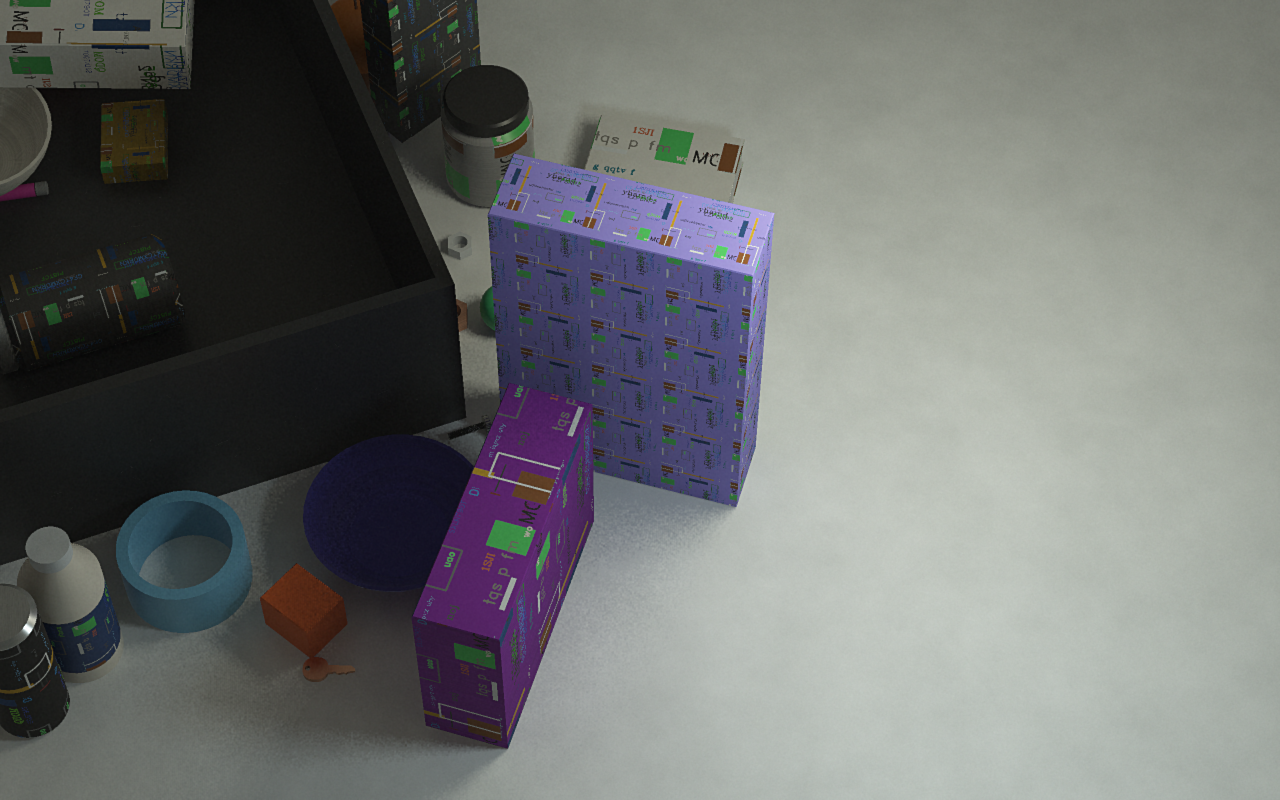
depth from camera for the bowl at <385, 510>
1.91 metres.
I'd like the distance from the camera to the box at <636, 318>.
1.76 metres.
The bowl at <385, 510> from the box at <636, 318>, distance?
0.28 metres.
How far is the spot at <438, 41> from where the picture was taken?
2.08 metres.
